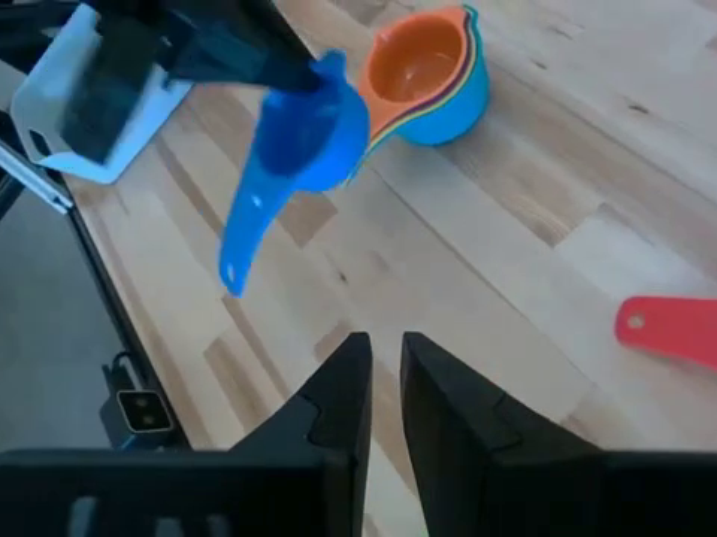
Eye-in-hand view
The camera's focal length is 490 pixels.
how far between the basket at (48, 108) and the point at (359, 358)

633 millimetres.

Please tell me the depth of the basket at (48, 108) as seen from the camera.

559 millimetres.

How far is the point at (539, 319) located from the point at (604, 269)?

50 millimetres.

